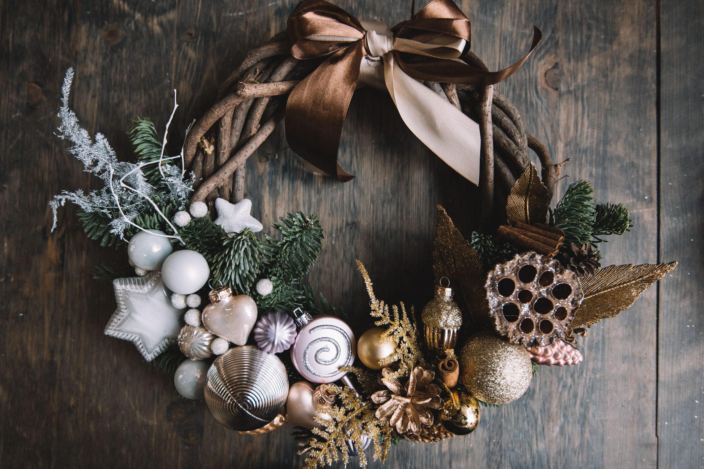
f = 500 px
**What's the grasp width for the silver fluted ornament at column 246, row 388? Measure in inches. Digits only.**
2.7

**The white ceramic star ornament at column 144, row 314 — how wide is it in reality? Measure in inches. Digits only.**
2.8

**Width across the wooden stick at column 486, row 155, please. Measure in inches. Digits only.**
0.4

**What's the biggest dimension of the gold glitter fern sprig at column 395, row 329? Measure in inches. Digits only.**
3.8

